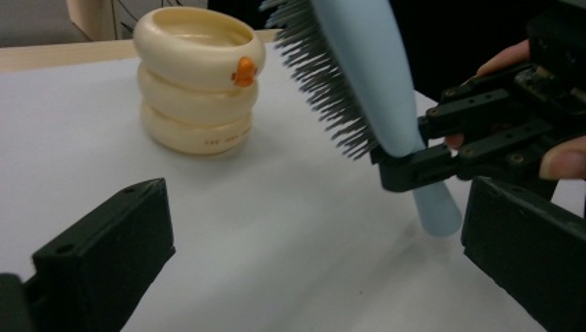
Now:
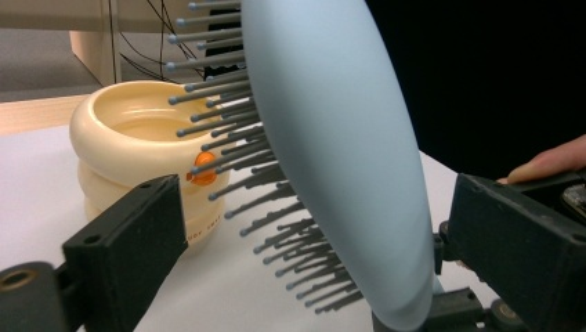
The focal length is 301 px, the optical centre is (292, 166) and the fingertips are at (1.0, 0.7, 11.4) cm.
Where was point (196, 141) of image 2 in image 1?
[238, 48]
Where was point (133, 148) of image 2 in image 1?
[190, 51]
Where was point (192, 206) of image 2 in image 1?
[232, 109]
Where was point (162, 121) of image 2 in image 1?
[204, 38]
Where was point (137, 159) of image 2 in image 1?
[193, 61]
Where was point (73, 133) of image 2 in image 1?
[138, 40]
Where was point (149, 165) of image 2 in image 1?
[203, 66]
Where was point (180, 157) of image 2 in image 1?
[226, 59]
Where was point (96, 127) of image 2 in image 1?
[158, 34]
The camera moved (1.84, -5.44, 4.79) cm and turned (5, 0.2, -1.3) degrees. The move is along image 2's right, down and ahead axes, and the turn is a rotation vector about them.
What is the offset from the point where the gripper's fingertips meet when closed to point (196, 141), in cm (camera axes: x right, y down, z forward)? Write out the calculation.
Match in image 1: (238, 48)
Lens distortion: small
Corrected for the turn = (238, 48) rotated by (-5, -0.2, 1.3) degrees = (241, 76)
Shift in y = 76 - 141 = -65 px
Pixels from centre = 76 - 166 = -90 px
Depth = (focal length · move down - pixels from centre · move ahead) / shift = (301 · (-5.44) - (-90) · 4.79) / (-65) = (-1637.44 - (-431.1)) / (-65) = -1206.34 / (-65) = 18.6 cm
Right of the camera = (x - centre x) · depth / focal length = (196 - 292) · 18.6 / 301 = -5.9 cm
Down from the camera = (y - centre y) · depth / focal length = (141 - 166) · 18.6 / 301 = -1.5 cm
Offset = (right, down, depth) - fingertips = (-5.9, -1.5, 18.6) - (1.0, 0.7, 11.4) = (-6.9, -2.2, 7.2) cm
Would closing now pinch that exact spot? no
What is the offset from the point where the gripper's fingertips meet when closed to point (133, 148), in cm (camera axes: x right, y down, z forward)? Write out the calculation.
Match in image 1: (190, 51)
Lens distortion: small
Corrected for the turn = (190, 51) rotated by (-5, -0.2, 1.3) degrees = (194, 78)
Shift in y = 78 - 148 = -70 px
Pixels from centre = 78 - 166 = -88 px
Depth = (focal length · move down - pixels from centre · move ahead) / shift = (301 · (-5.44) - (-88) · 4.79) / (-70) = (-1637.44 - (-421.52)) / (-70) = -1215.92 / (-70) = 17.4 cm
Right of the camera = (x - centre x) · depth / focal length = (133 - 292) · 17.4 / 301 = -9.2 cm
Down from the camera = (y - centre y) · depth / focal length = (148 - 166) · 17.4 / 301 = -1.0 cm
Offset = (right, down, depth) - fingertips = (-9.2, -1.0, 17.4) - (1.0, 0.7, 11.4) = (-10.2, -1.7, 6.0) cm
Would closing now pinch that exact spot? no
